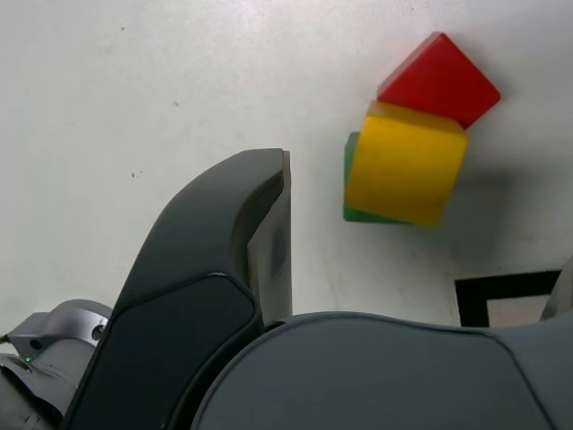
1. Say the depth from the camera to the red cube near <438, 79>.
Around 7.9 inches.
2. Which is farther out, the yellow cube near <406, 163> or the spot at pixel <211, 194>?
The yellow cube near <406, 163>.
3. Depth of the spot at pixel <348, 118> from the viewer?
Around 9.2 inches.
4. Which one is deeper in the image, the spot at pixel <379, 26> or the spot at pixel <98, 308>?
The spot at pixel <98, 308>.
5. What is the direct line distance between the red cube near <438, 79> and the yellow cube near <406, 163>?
Around 1.9 inches.
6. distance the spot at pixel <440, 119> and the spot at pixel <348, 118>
Around 2.1 inches.
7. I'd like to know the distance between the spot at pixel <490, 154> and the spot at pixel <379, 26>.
Around 3.7 inches.
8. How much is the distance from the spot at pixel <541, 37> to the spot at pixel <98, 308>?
Around 14.0 inches.
